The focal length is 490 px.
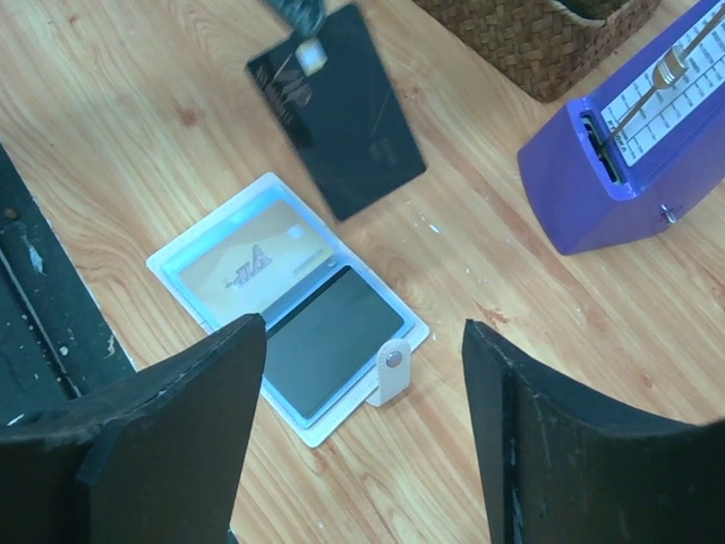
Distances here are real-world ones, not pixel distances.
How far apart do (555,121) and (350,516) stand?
0.931ft

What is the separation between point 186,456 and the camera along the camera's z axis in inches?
3.65

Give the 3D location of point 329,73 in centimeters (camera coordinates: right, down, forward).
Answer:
(-1.4, -8.4, 20.4)

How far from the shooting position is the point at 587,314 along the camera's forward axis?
1.092 ft

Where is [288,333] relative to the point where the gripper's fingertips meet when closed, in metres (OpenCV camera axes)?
(-0.045, 0.021, 0.150)

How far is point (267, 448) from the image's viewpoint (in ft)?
0.924

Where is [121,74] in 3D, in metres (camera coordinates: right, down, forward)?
(-0.181, -0.149, 0.370)

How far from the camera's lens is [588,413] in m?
0.074

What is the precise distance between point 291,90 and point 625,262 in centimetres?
27.8

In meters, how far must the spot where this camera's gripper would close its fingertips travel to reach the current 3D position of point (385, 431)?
0.162

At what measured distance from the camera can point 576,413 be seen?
2.90 inches

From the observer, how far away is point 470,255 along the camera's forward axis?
34.1 centimetres

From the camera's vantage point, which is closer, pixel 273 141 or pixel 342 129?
pixel 342 129

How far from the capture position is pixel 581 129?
0.310 meters

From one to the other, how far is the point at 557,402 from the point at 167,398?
0.219 feet

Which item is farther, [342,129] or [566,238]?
[566,238]

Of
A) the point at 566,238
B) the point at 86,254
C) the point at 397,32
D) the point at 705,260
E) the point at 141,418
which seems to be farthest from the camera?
the point at 397,32

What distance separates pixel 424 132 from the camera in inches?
14.88

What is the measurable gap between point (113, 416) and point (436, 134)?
344 millimetres

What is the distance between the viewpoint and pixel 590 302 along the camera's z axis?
337 millimetres

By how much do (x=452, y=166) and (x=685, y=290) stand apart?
0.196m

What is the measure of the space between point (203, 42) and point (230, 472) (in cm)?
36.9

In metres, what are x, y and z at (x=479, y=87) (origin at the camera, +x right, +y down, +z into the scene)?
(0.098, -0.154, 0.401)

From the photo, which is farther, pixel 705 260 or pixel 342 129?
pixel 705 260

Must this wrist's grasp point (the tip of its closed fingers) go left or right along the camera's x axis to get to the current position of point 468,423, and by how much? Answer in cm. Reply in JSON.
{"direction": "right", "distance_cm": 6.5}

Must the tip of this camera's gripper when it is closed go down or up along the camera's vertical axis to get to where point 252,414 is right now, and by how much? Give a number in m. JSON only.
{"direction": "down", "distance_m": 0.022}

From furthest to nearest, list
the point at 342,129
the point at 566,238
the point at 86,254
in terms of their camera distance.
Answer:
the point at 566,238, the point at 86,254, the point at 342,129
